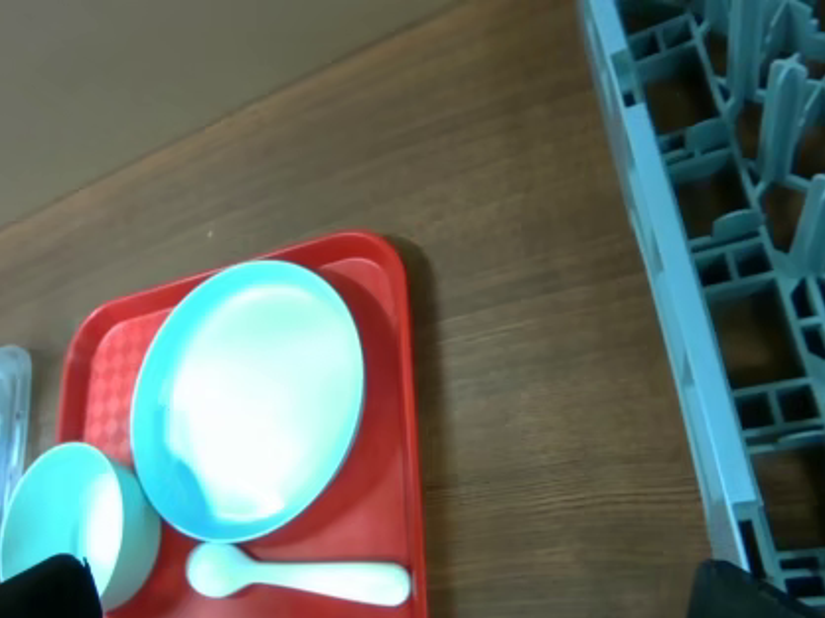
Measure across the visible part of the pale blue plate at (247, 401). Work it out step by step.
Actual span: about 18.5 cm
Edges: (193, 537), (301, 268)
Span in pixels = sqrt((301 - 193)^2 + (537 - 268)^2) = 290 px
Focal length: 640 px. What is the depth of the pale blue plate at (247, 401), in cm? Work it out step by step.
Depth = focal length * actual span / span in pixels = 640 * 18.5 / 290 = 40.8 cm
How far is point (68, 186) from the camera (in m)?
0.592
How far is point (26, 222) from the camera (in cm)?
62.3
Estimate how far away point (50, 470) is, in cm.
44.3
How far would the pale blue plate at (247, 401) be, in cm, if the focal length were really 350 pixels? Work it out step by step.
Depth = focal length * actual span / span in pixels = 350 * 18.5 / 290 = 22.3 cm
